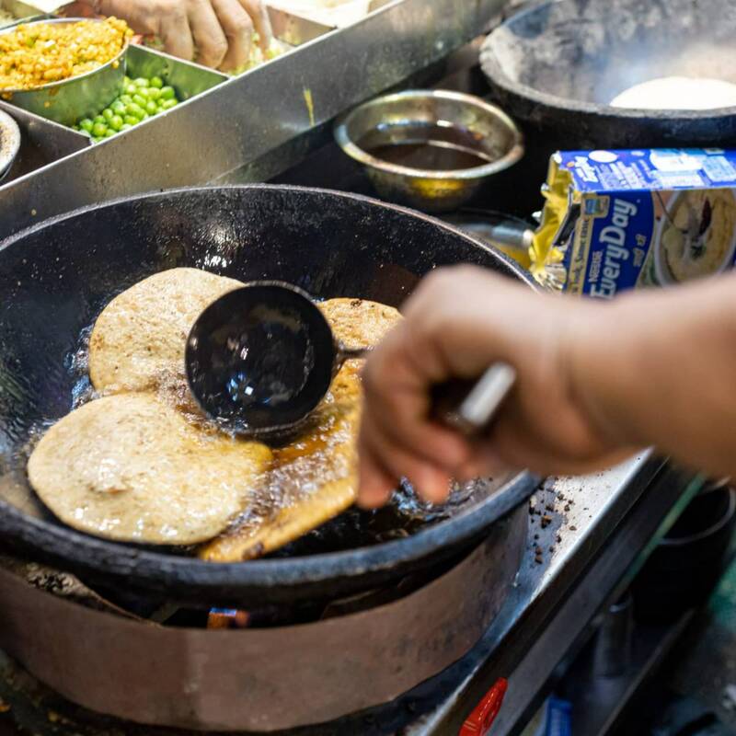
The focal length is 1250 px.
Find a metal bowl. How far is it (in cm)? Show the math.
Pixel: (429, 118)
Endpoints: (335, 138), (523, 149)
Apparent size = √((523 - 335)² + (149 - 138)²) = 188 px
Real size ≈ 16.3 cm
Depth = focal length × real size / apparent size = 1250 × 16.3 / 188 = 108.4 cm
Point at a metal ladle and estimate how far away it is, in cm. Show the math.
Pixel: (293, 364)
Endpoints: (188, 345), (502, 400)
Apparent size = √((502 - 188)² + (400 - 345)²) = 319 px
Real size ≈ 17.8 cm
Depth = focal length × real size / apparent size = 1250 × 17.8 / 319 = 69.7 cm
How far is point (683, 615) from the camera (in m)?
1.107
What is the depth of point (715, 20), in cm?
118.0
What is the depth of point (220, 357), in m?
0.700
